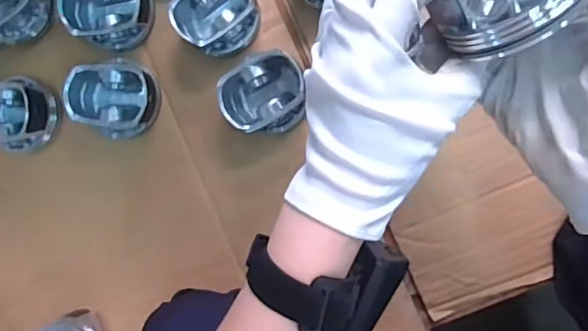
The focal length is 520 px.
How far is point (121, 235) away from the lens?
1.686 ft

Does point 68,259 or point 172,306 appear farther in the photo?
point 68,259

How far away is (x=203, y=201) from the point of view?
0.51 metres

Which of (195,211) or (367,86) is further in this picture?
(195,211)

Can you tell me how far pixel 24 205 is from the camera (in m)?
0.52

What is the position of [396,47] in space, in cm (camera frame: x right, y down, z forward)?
(5.0, -5.8, 25.8)

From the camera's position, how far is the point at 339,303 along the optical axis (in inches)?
11.57

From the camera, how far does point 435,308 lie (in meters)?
0.48

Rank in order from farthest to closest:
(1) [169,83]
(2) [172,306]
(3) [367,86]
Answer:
1. (1) [169,83]
2. (2) [172,306]
3. (3) [367,86]

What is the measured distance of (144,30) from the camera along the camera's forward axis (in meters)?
0.50

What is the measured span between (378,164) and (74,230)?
0.37 m

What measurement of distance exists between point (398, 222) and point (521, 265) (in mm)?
111

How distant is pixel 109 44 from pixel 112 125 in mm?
84

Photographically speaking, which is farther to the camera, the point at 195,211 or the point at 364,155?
the point at 195,211

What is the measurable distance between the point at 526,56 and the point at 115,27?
1.134 feet

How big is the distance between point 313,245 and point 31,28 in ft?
1.29

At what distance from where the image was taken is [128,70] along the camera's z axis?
0.47 meters

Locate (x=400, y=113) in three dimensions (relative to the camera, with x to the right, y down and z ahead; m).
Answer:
(0.054, -0.026, 0.266)

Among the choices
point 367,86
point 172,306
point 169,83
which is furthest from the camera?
point 169,83

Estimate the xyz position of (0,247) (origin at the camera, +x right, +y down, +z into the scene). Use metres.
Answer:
(-0.303, 0.085, 0.533)

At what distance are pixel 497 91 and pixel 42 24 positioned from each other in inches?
17.12

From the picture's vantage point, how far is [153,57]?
0.51 meters

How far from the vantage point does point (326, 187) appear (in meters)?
0.28
